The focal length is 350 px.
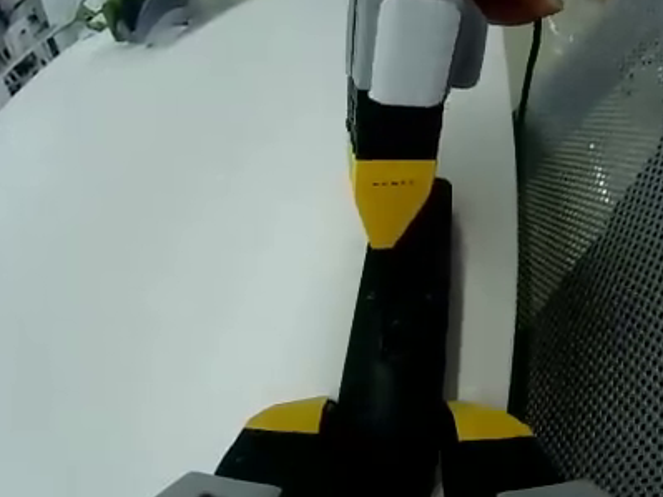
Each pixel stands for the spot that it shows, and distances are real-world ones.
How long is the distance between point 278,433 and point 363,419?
0.027 meters

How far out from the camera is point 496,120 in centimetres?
20.4

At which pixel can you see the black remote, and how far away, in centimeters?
[396,329], 12.0 centimeters

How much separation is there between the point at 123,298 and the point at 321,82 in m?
0.215

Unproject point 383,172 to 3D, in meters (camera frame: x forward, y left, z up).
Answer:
(0.102, -0.015, 0.023)

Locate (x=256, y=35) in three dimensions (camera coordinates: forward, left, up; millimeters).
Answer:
(353, 98, 245)

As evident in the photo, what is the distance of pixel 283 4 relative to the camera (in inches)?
16.87

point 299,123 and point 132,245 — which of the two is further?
point 299,123

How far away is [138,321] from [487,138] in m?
0.227

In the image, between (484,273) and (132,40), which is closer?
(484,273)

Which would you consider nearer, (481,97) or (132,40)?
(481,97)

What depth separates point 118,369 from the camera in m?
0.146

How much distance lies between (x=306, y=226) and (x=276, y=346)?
0.063m

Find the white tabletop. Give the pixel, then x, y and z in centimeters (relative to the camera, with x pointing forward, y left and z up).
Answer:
(125, 281), at (17.6, 11.9, -2.0)

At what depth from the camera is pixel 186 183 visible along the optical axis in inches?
8.40

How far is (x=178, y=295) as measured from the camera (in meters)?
0.166

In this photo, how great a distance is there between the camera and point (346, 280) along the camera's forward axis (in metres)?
0.158

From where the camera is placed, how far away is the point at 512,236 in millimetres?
152

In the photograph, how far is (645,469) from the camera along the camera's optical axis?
6.3cm
